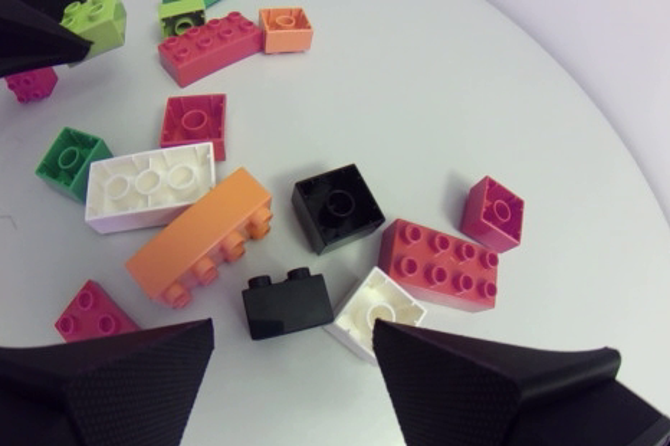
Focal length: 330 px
Would the long orange brick located at (199, 238) have to shift left in the image to move horizontally toward the black square brick located at (338, 205)?
A) no
B) yes
A)
If the long white brick located at (148, 189) stays put and the black square brick located at (338, 205) is nudged sideways toward it, is the black square brick located at (338, 205) nudged left or right?
A) right
B) left
B)
Would pulling the broad red brick located at (439, 262) to the right bring it closer to the centre of the photo?
A) no
B) yes
A)
Claim one: the broad red brick located at (439, 262) sits left of the small black brick located at (292, 304). Claim two: the broad red brick located at (439, 262) sits right of the small black brick located at (292, 304). Which claim is false, the first claim or the second claim?
A) the first claim
B) the second claim
A)
Which sideways nudge to the small black brick located at (292, 304) is the risky one with the long white brick located at (148, 189) nearby, left or right from the camera's view?
A) left
B) right
A)
